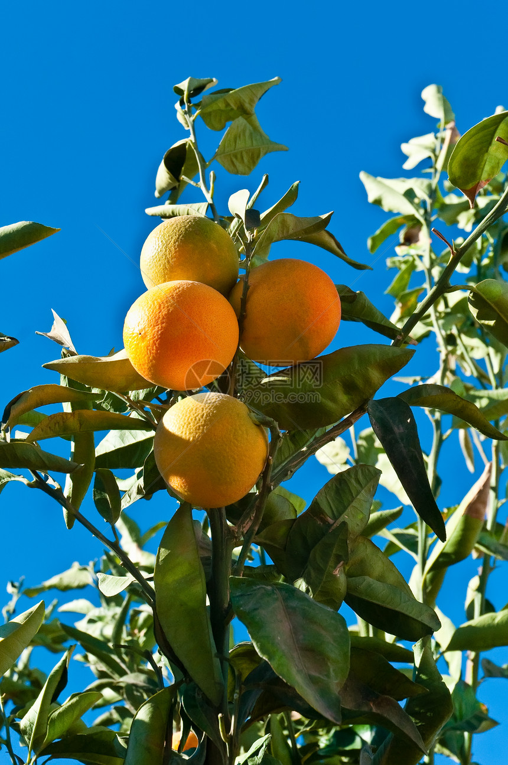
Edge to edge, the orange fruit at (x=180, y=334) spans 7.6 centimetres.
Measured across, the sunlit leaf at (x=297, y=640) comes to 4.8 centimetres.
In reality, the yellow-orange citrus fruit at (x=210, y=450) is 7.4 centimetres wide.
Taking its longest dimension, the sunlit leaf at (x=297, y=640) measures about 10.5 centimetres.
At full length, the dark green leaf at (x=186, y=604) measures close to 12.5 centimetres.
The depth of the yellow-orange citrus fruit at (x=210, y=450) is 63.1 centimetres.
